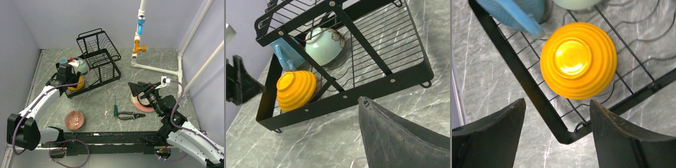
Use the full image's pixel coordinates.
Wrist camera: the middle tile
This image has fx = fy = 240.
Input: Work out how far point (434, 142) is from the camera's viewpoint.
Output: 84 millimeters
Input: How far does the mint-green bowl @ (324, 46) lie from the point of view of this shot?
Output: 600 millimeters
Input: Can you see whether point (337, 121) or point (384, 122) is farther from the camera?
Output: point (337, 121)
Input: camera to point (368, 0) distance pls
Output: 616 millimeters
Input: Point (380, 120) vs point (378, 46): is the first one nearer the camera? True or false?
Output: true
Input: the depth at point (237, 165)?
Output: 621 millimeters
